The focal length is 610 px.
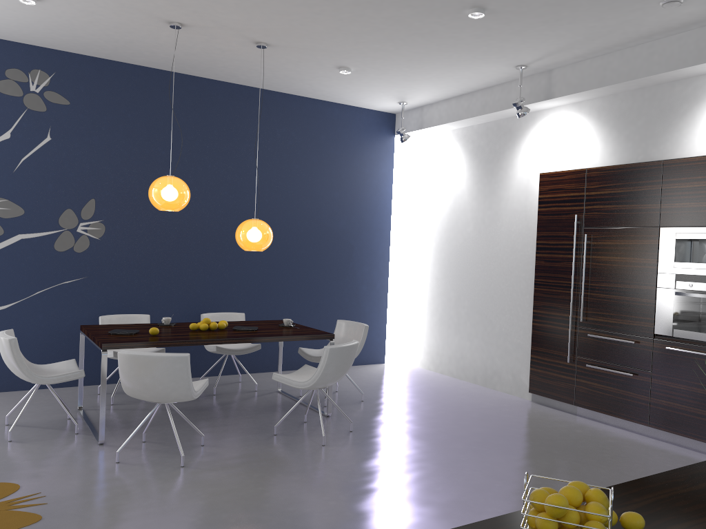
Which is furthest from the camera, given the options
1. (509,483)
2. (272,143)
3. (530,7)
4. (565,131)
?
(272,143)

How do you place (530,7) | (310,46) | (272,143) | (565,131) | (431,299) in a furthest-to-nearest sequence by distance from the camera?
(431,299), (272,143), (565,131), (310,46), (530,7)

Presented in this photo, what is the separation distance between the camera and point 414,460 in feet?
15.2

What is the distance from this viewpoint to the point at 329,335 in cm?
570

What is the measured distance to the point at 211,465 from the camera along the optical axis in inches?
171

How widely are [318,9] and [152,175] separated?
2.93 metres

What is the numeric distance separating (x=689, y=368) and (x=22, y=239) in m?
6.38

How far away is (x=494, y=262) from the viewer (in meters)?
7.26

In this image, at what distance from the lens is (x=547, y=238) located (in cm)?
652

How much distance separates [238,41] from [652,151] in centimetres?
397

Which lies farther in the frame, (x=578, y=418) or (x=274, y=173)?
(x=274, y=173)

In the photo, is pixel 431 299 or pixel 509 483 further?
pixel 431 299

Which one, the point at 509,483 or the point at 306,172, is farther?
the point at 306,172

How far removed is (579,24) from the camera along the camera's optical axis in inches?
197

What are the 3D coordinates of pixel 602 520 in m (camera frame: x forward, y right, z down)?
(1.45, 0.59, 0.61)

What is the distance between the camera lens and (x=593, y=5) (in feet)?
15.2

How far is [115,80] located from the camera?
657cm

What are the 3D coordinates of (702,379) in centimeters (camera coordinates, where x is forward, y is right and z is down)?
(511, 292, 96)

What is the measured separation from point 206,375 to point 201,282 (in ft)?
3.61

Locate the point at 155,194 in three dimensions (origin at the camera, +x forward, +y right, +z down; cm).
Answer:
(526, -170, -60)

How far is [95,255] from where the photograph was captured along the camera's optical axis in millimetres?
6541

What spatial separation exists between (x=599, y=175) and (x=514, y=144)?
128cm

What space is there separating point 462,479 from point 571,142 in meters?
3.77
